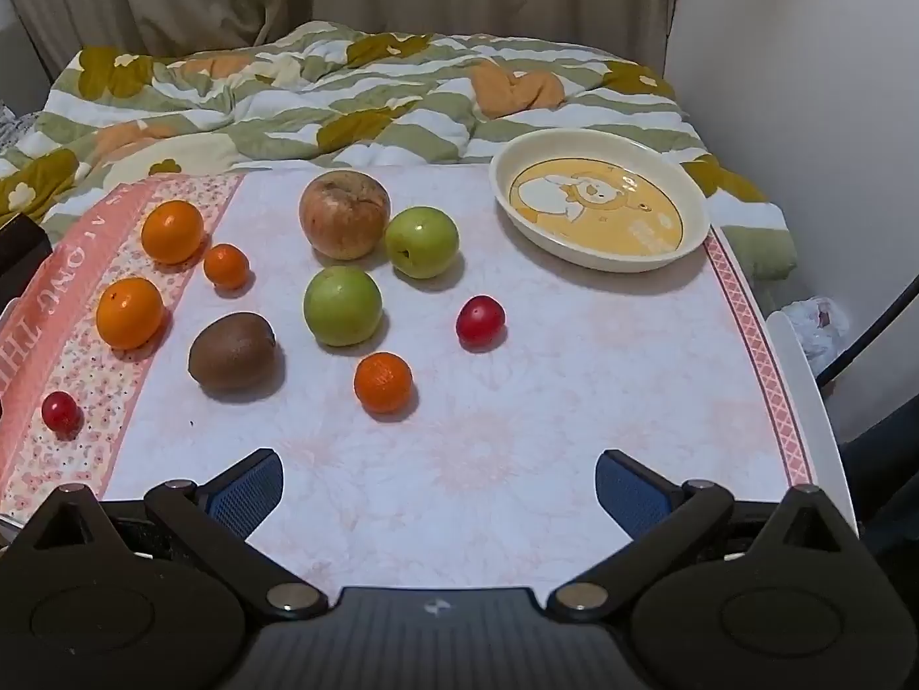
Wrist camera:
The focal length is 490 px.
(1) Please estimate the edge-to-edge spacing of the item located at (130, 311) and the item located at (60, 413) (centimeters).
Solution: 5
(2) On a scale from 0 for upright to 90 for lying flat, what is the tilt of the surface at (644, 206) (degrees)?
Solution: 88
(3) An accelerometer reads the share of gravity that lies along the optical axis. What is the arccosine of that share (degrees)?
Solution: 37
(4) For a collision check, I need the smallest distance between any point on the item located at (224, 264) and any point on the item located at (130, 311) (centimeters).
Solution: 4
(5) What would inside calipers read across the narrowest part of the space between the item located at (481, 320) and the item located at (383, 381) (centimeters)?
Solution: 5
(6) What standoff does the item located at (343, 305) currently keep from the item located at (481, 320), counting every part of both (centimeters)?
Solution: 5
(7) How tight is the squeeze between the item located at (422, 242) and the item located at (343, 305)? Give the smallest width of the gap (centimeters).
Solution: 4
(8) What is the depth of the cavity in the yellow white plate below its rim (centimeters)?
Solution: 3
